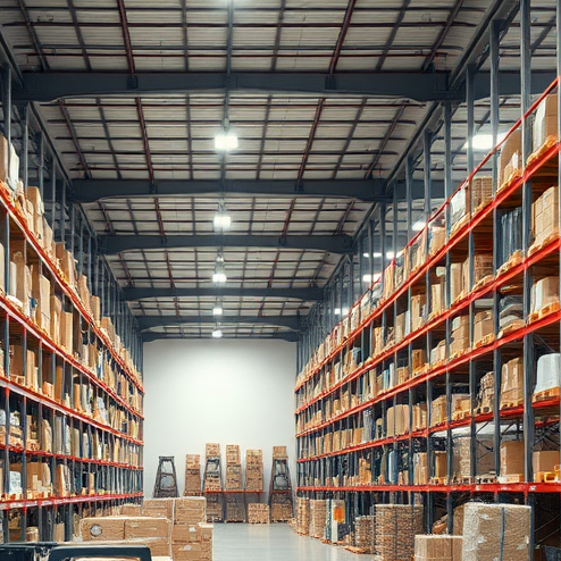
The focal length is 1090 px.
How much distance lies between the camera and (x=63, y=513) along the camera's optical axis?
1811cm

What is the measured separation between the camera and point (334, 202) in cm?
2598

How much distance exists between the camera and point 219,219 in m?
24.6

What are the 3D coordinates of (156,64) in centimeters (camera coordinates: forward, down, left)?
(1705, -329, 192)

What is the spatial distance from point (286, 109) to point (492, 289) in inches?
235

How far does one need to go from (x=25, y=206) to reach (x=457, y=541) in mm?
8063

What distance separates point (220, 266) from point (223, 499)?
45.6ft

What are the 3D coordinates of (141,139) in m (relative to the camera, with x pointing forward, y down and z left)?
(20.71, -2.63, 2.62)

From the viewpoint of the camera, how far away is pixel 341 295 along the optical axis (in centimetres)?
3232

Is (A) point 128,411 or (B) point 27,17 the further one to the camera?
(A) point 128,411

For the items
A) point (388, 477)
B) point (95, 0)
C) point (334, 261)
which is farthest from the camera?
point (334, 261)

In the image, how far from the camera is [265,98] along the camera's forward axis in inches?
738

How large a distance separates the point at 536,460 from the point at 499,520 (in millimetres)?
853

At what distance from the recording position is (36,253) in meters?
14.1

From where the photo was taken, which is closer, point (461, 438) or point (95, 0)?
point (95, 0)

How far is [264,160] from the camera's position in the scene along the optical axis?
2225 centimetres

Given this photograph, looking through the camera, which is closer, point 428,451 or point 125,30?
point 125,30

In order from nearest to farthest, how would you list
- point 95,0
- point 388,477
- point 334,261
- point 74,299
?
point 95,0
point 74,299
point 388,477
point 334,261

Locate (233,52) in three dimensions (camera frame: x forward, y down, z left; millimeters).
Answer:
(16690, -3373, 718)

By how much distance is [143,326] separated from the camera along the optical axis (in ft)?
132

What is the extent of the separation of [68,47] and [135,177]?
281 inches

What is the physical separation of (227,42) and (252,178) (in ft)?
23.6

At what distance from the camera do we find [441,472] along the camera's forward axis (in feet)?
59.3
